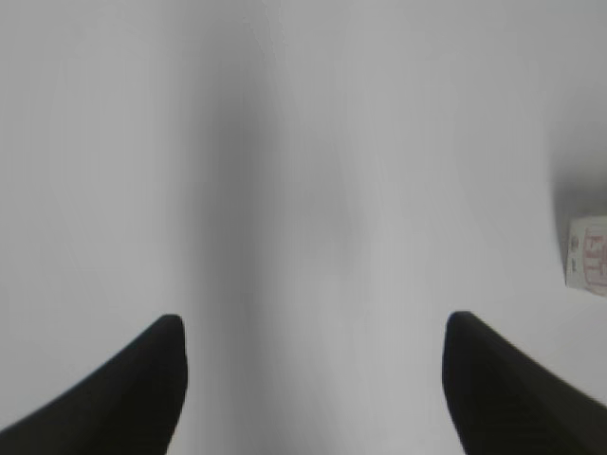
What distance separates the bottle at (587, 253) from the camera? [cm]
31cm
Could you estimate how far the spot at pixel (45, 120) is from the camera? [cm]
37cm
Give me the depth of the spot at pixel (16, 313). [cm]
37cm
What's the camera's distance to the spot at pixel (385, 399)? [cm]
34cm
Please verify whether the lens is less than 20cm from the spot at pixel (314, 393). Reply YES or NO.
NO
